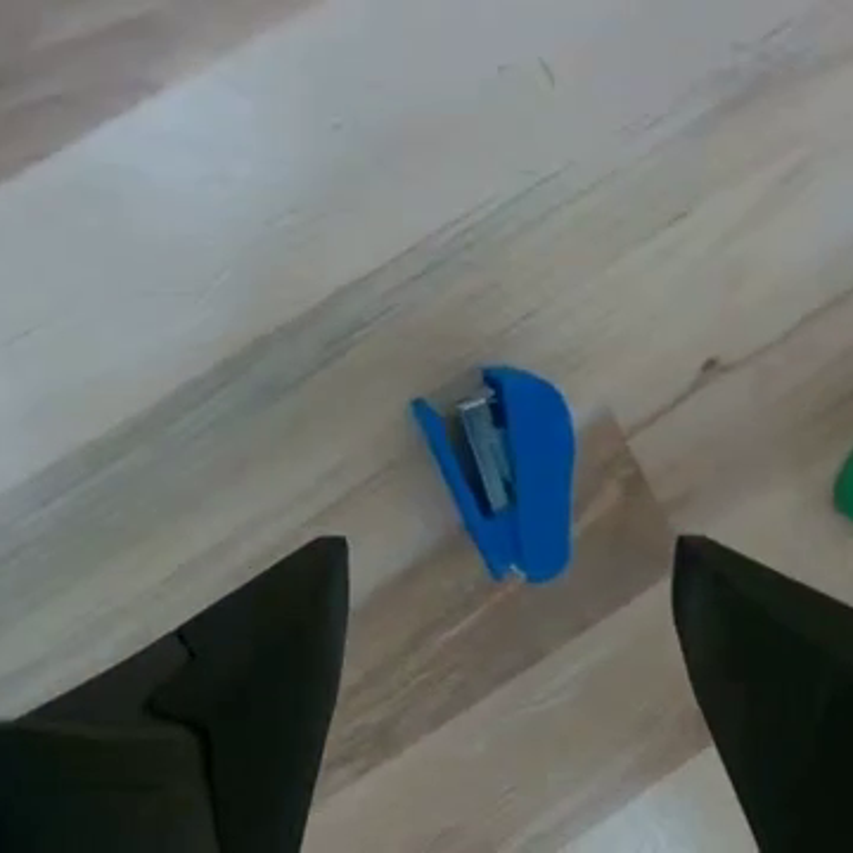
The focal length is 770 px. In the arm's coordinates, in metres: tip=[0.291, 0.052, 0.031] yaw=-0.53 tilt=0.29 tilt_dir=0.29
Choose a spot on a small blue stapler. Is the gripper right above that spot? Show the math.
Small blue stapler: at (505, 463)
Spot straight below the gripper: (470, 519)
Offset right in the image ≈ 0.006 m
Offset up in the image ≈ 0.009 m
Image right, in the arm's axes = (cos(yaw), sin(yaw)) = (cos(-0.53), sin(-0.53)) = (0.863, -0.506)
Image up, in the arm's axes = (-sin(yaw), cos(yaw)) = (0.506, 0.863)
Move = offset right · image right + offset up · image up = 0.006 · (0.863, -0.506) + 0.009 · (0.506, 0.863) = (0.010, 0.005) m
Target = tip + move = (0.291, 0.052) + (0.010, 0.005) = (0.301, 0.057) m
Length of the move = √(0.010² + 0.005²) = 0.011 m
Lined up (within 0.02 m)? 0.011 < 0.02, so yes
